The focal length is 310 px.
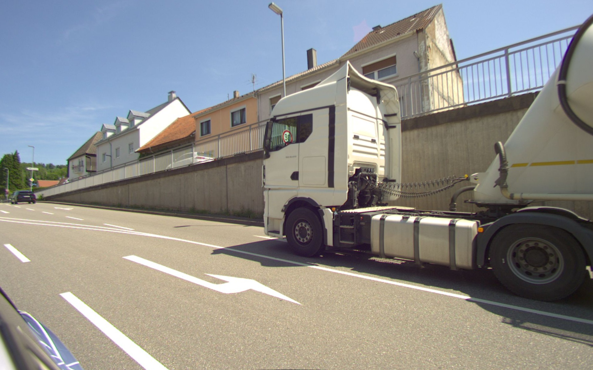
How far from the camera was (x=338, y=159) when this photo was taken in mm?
5930

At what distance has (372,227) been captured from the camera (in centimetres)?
559

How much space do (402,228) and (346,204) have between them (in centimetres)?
109

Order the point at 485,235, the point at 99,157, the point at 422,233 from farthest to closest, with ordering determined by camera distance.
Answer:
1. the point at 99,157
2. the point at 422,233
3. the point at 485,235

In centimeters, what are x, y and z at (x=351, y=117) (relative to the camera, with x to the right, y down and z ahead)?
(113, -122, 580)

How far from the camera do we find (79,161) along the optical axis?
50086 mm

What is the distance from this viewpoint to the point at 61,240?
8947 millimetres

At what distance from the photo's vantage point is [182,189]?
58.5 ft

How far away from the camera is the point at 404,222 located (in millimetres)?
5194

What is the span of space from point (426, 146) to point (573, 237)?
367 cm

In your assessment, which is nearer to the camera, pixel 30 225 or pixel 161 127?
pixel 30 225

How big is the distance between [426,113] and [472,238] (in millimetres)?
3701

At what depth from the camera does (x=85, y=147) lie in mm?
51603

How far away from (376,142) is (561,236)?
281cm

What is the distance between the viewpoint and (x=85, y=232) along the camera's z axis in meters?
10.9

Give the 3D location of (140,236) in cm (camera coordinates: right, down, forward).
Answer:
(-476, 162, 968)

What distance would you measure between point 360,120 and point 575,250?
139 inches

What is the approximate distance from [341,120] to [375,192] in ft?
5.00

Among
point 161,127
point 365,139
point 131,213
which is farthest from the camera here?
point 161,127

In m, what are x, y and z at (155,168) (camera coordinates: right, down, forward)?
(-8.92, -0.96, 20.16)

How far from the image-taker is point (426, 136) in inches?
283

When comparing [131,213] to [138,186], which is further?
[138,186]
